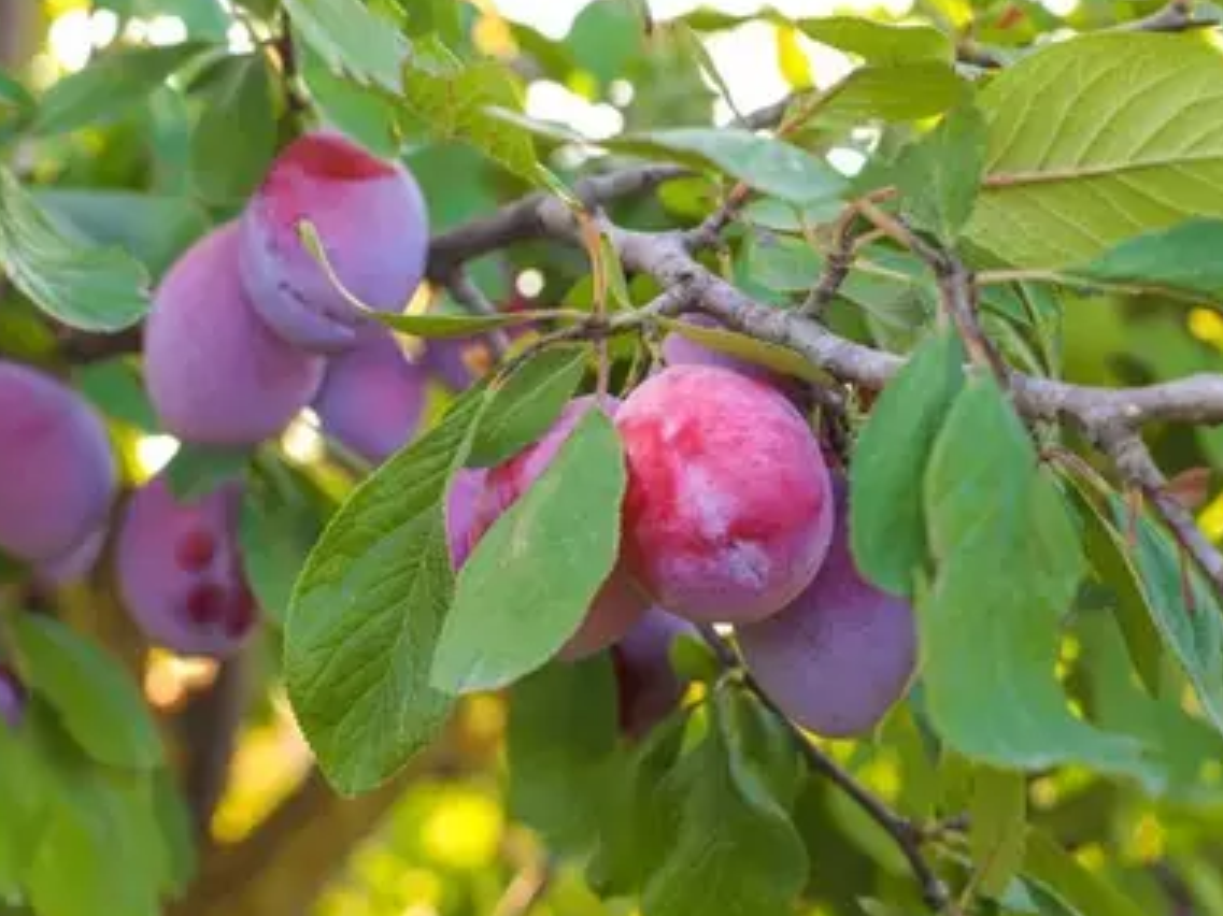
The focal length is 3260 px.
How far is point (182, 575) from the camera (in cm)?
84.9
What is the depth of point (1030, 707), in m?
0.491
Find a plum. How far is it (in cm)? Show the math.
Position in the image: (514, 488)
Edge pixels: (524, 449), (605, 646)
Span in the image = √((605 - 524)² + (646 - 449)²) = 213 px
Physical span ≈ 3.8 cm
Distance from the camera = focal length · physical span / span in the image = 3260 · 3.8 / 213 = 58.2 cm
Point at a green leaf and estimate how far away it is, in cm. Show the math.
Position in the image: (379, 614)
Edge pixels: (337, 788), (459, 398)
Span in the image = √((459 - 337)² + (788 - 398)²) = 409 px
Physical span ≈ 7.2 cm
Distance from the camera = focal length · physical span / span in the image = 3260 · 7.2 / 409 = 57.4 cm
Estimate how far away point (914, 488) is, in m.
0.508
